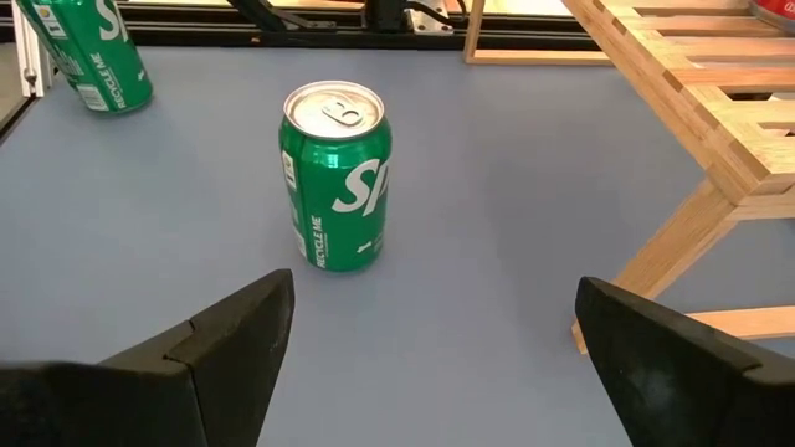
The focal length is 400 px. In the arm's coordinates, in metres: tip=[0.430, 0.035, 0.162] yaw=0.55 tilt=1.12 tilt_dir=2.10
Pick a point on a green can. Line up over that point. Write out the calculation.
Green can: at (337, 176)
Where the gripper would land: below the picture
Error right in the picture ≈ -0.043 m
Error up in the picture ≈ 0.108 m
Picture right, in the arm's axes = (cos(yaw), sin(yaw)) = (cos(0.55), sin(0.55)) = (0.853, 0.523)
Picture up, in the arm's axes = (-sin(yaw), cos(yaw)) = (-0.523, 0.853)
Move = error right × picture right + error up × picture up = -0.043 × (0.853, 0.523) + 0.108 × (-0.523, 0.853) = (-0.093, 0.070) m
Goal = tip + move = (0.430, 0.035) + (-0.093, 0.070) = (0.337, 0.105) m
Length of the move = √((-0.093)² + 0.070²) = 0.116 m
Lined up before the move (within 0.02 m)? 0.116 ≥ 0.02, so no
